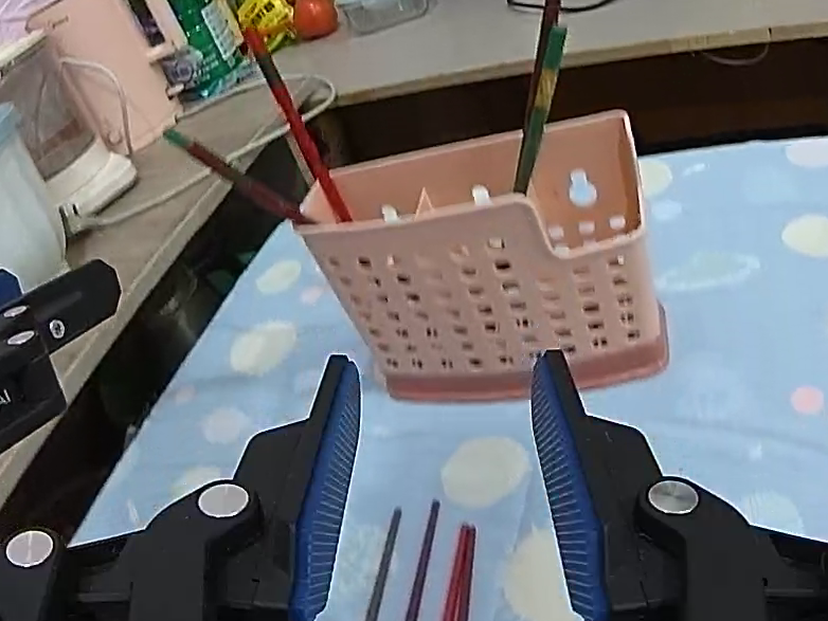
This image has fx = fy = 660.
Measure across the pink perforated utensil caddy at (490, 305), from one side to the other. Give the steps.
Actual span ≈ 15.9 cm
Edges: (457, 144), (509, 397)
Apparent span = √((509 − 457)² + (397 − 144)²) = 258 px
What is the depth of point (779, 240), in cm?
42.3
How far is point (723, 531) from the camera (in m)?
0.07
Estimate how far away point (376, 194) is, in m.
0.40
